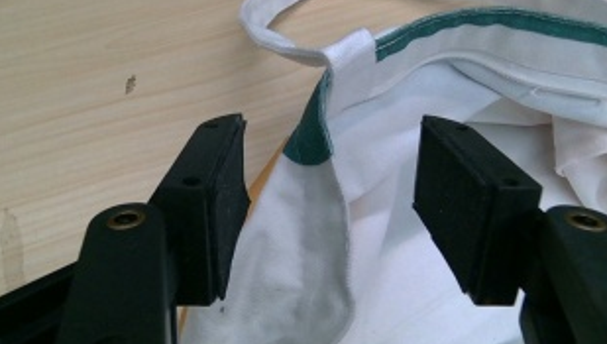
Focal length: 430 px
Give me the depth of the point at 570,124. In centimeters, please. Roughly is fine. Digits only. 24
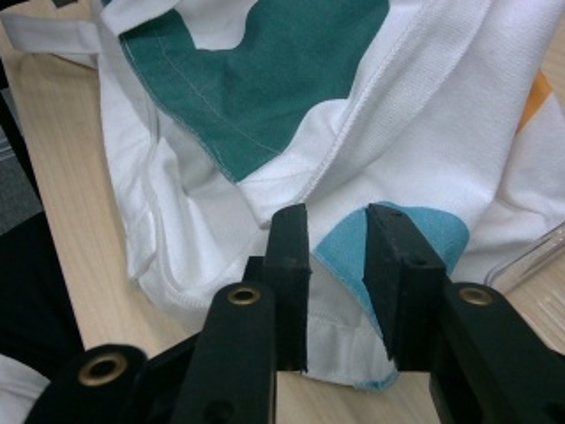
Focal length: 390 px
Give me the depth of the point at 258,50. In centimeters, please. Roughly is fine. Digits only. 20
